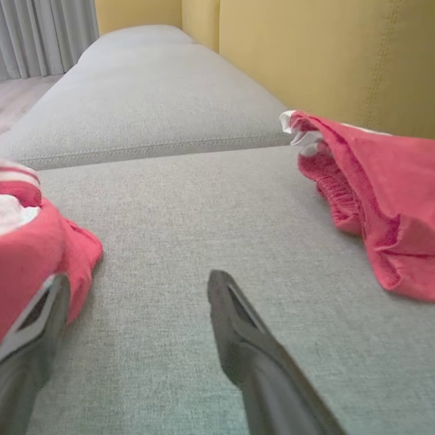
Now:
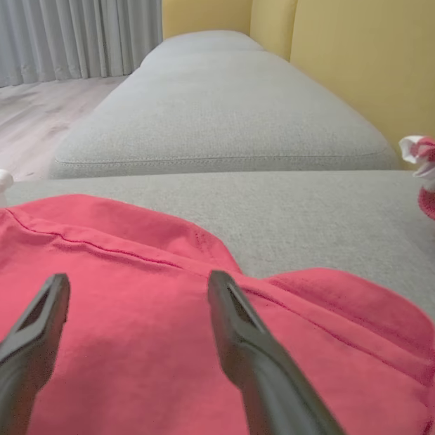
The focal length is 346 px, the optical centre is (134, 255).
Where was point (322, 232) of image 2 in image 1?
[224, 199]
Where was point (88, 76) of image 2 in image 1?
[28, 75]
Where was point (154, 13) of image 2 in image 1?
[89, 10]
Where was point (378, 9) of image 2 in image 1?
[284, 1]
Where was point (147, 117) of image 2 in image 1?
[81, 112]
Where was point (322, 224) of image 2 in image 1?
[226, 192]
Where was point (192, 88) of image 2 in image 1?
[124, 82]
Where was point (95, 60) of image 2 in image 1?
[33, 59]
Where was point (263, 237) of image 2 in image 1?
[175, 207]
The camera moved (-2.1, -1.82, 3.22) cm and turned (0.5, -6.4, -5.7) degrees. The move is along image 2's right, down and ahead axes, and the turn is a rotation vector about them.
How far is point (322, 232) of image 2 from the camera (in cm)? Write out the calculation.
Match in image 1: (224, 199)
Lens distortion: small
Corrected for the turn = (224, 199) rotated by (-0.5, 6.4, 5.7) degrees = (272, 212)
Disparity in x = 272 - 322 = -50 px
Pixels from centre = 272 - 134 = 138 px
Depth = (focal length * move right - pixels from centre * move ahead) / disparity = (346 * (-2.1) - 138 * 3.22) / (-50) = (-726.6 - 444.36) / (-50) = -1170.96 / (-50) = 23.4 cm
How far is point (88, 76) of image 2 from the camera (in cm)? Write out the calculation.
Match in image 1: (28, 75)
Lens distortion: small
Corrected for the turn = (28, 75) rotated by (-0.5, 6.4, 5.7) degrees = (87, 76)
Disparity in x = 87 - 88 = -1 px, too small to triangulate
Depth ≈ 337.8 cm
